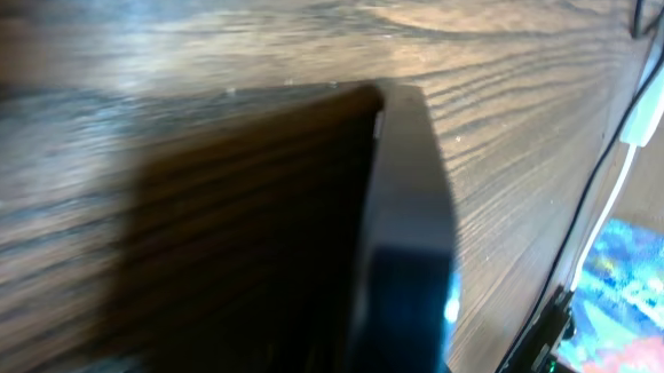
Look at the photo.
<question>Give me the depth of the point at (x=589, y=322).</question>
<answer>The camera is 90.1 cm from the point at (x=589, y=322).</answer>
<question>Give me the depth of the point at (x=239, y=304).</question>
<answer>The camera is 8.2 cm from the point at (x=239, y=304).</answer>
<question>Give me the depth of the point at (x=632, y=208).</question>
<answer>The camera is 77.2 cm from the point at (x=632, y=208).</answer>
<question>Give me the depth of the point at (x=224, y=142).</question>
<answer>The camera is 6.5 cm from the point at (x=224, y=142).</answer>
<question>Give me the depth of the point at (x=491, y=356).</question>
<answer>The camera is 32.9 cm from the point at (x=491, y=356).</answer>
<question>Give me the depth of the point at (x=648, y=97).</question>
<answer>The camera is 39.3 cm from the point at (x=648, y=97).</answer>
